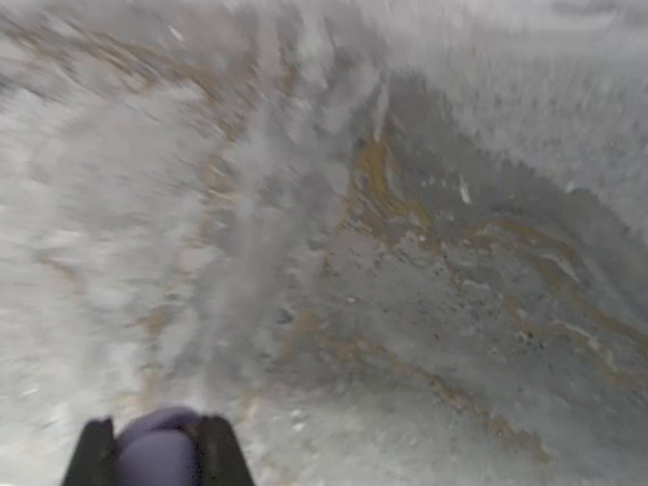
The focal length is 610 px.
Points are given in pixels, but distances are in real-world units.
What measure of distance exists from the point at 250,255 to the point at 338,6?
0.085m

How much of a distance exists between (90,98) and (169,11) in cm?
4.0

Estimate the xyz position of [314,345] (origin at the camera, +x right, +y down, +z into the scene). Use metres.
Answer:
(-0.005, 0.027, 0.195)

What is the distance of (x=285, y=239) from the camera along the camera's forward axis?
0.645 ft

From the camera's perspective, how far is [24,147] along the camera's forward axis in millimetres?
181

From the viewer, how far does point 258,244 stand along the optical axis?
0.195m

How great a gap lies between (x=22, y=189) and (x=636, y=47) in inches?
8.14

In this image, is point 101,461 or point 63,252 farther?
point 63,252

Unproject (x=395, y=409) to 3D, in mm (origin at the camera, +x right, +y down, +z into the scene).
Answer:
(17, 43, 199)

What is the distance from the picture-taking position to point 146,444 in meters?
0.086

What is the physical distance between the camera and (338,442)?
0.640 ft

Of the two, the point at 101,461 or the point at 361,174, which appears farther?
the point at 361,174

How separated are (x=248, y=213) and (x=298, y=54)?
0.175 feet

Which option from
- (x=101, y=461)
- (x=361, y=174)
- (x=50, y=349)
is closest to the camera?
(x=101, y=461)

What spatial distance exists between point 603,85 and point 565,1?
0.029 metres

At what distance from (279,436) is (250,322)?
0.030 metres

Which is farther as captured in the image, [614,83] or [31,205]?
[614,83]

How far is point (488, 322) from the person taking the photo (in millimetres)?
207

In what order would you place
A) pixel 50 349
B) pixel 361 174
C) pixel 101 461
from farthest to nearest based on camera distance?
1. pixel 361 174
2. pixel 50 349
3. pixel 101 461

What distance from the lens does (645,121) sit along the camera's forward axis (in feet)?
0.731

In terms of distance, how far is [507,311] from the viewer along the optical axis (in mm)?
209

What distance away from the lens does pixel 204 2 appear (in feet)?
0.647

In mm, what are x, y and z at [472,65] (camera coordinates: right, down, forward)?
(47, -56, 214)
